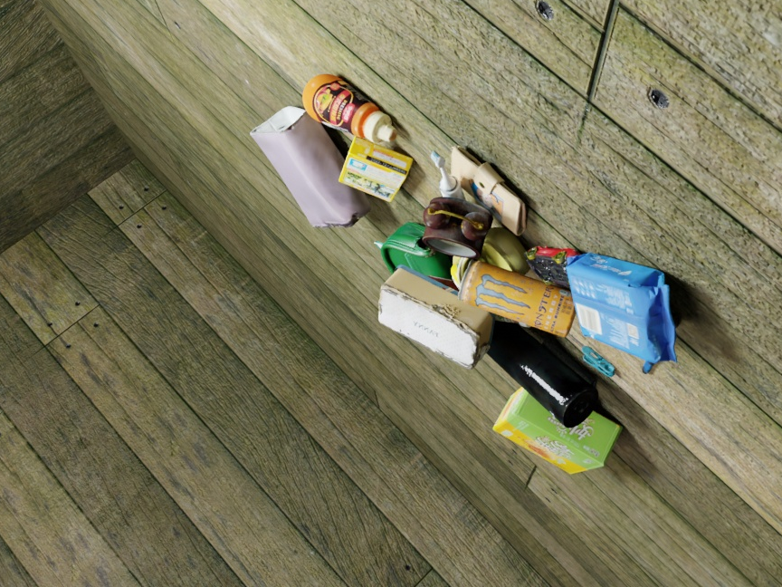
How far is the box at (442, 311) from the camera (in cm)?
119.3
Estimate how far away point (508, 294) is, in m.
1.013
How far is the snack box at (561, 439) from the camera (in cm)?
132.5
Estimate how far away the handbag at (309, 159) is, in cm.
136.9
